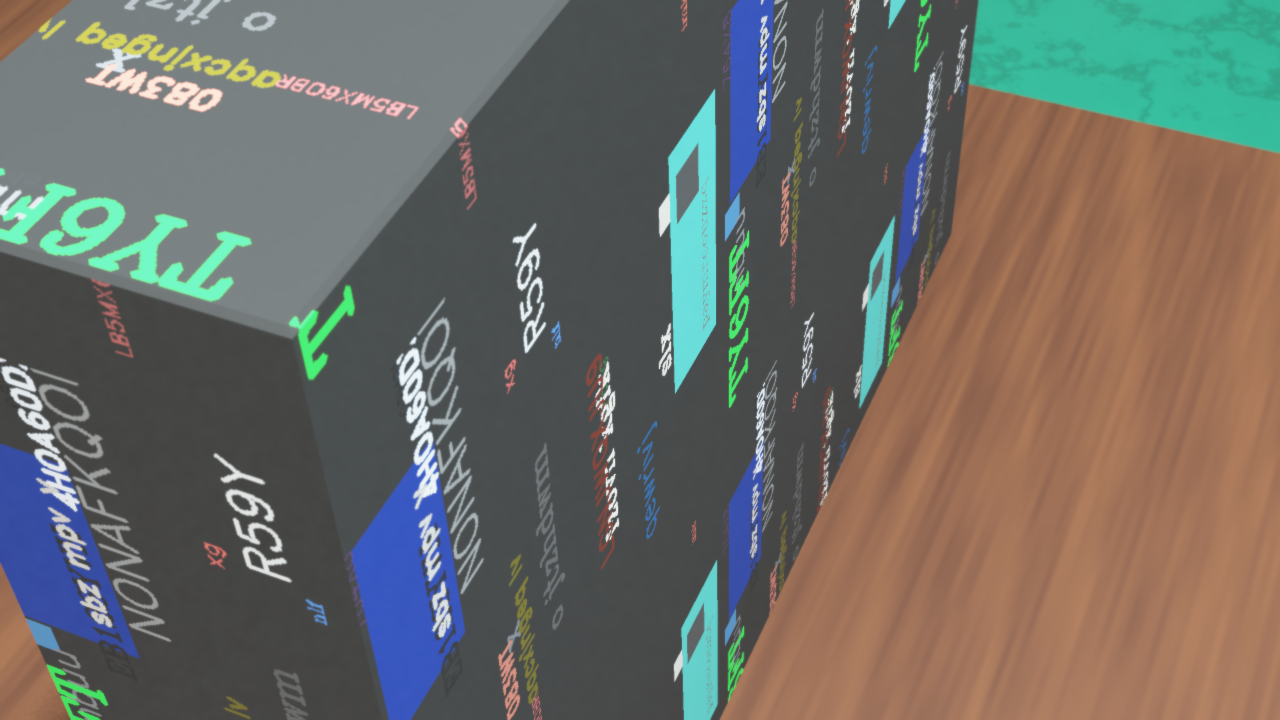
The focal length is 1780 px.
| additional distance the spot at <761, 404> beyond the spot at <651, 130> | 0.100 metres. |
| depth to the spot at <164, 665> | 0.227 metres. |
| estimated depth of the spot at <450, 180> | 0.191 metres. |
